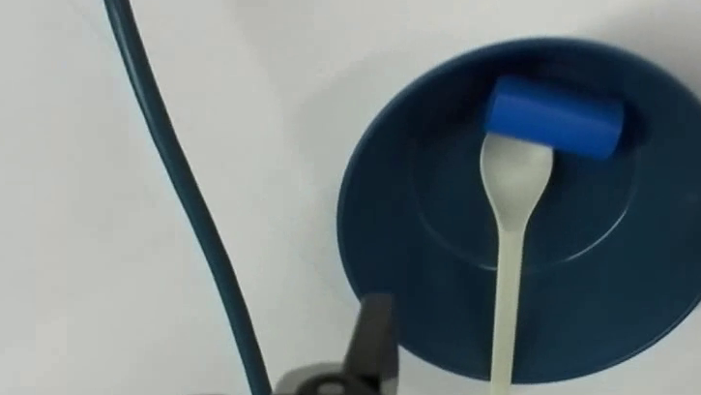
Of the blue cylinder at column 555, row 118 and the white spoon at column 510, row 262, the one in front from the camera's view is the blue cylinder.
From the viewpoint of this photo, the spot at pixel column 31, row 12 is 14.0 inches away.
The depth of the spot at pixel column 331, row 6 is 13.0 inches.
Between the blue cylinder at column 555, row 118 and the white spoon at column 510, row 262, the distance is 3.3 inches.
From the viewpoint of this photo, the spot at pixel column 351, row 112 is 14.0 inches away.
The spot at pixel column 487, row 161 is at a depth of 13.7 inches.
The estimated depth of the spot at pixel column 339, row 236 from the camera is 12.3 inches.
